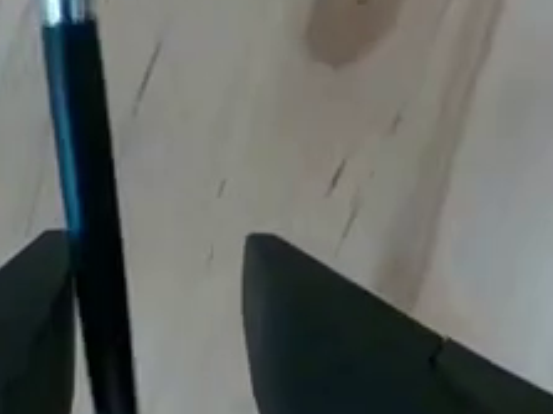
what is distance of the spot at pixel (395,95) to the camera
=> 6.4 inches
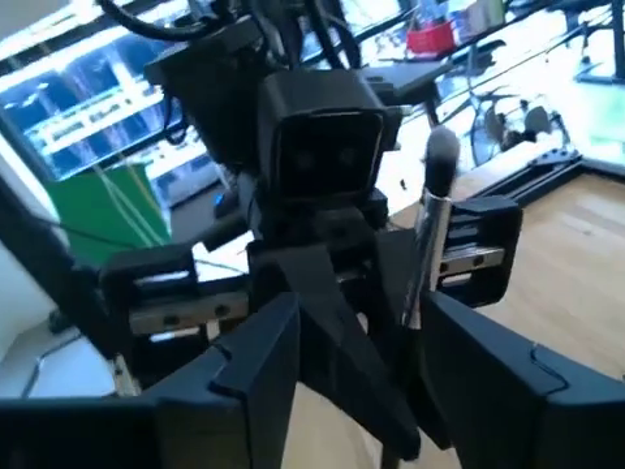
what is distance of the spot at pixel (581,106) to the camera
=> 108.5 inches
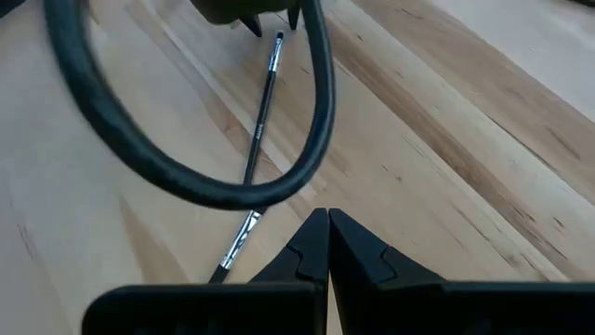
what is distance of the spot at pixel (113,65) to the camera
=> 9.8 inches
